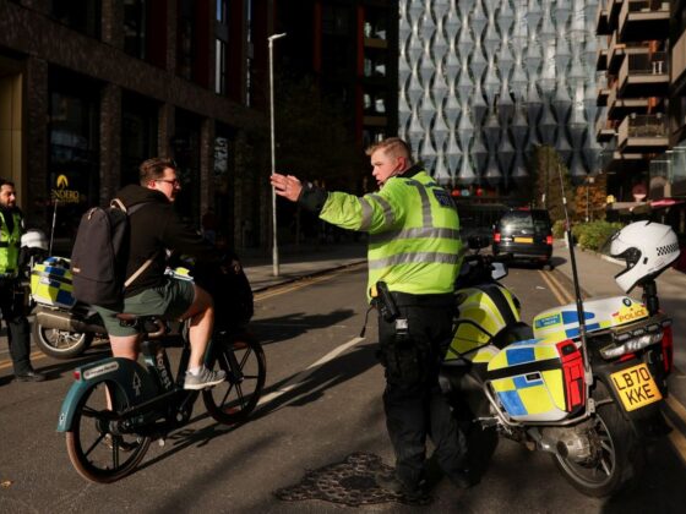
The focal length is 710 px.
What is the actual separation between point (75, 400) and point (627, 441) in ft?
9.66

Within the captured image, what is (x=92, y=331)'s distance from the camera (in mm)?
7605

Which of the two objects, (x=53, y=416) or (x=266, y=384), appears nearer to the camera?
(x=53, y=416)

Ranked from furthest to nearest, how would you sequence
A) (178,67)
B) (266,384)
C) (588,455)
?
1. (178,67)
2. (266,384)
3. (588,455)

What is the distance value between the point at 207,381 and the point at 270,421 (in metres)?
0.95

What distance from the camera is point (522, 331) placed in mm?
4537

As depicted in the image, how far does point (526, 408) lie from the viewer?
3.96 metres

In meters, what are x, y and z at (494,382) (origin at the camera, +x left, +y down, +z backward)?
(-0.88, 0.73, -4.12)

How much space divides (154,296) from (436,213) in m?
1.79

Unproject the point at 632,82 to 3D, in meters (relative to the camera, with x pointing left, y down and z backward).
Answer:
(-14.01, -8.44, -34.19)

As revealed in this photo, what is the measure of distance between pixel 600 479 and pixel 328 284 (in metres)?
14.5

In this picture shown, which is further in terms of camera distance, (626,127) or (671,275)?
(626,127)

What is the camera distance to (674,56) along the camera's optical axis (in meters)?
21.8

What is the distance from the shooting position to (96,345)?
8.85 m

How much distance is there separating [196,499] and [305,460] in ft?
2.83

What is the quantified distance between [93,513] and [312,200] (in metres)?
1.98

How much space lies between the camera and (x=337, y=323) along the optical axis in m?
10.9

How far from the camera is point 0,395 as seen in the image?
6.31 meters

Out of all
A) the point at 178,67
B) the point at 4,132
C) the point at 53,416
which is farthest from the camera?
the point at 178,67

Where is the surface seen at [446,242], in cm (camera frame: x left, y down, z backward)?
(-58, -8, -397)

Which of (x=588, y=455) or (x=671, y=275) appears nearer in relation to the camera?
(x=588, y=455)

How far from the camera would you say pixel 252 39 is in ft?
128

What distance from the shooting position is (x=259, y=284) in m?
17.7
